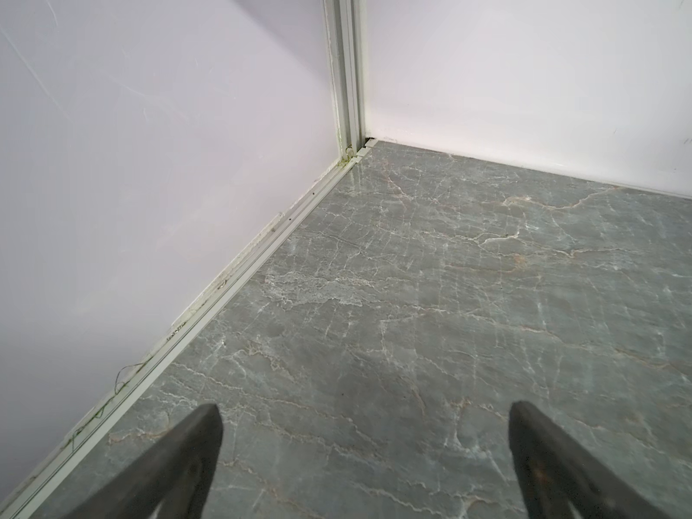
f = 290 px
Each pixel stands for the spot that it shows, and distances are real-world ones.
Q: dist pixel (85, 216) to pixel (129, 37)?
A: approx. 0.125 m
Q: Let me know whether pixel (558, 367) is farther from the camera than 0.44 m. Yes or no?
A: no
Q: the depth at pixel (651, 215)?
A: approx. 0.280 m
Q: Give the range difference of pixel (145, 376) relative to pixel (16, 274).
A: approx. 0.082 m
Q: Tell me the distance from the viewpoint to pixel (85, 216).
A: approx. 0.223 m
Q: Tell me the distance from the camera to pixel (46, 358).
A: approx. 0.227 m
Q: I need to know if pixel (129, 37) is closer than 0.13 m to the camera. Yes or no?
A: no
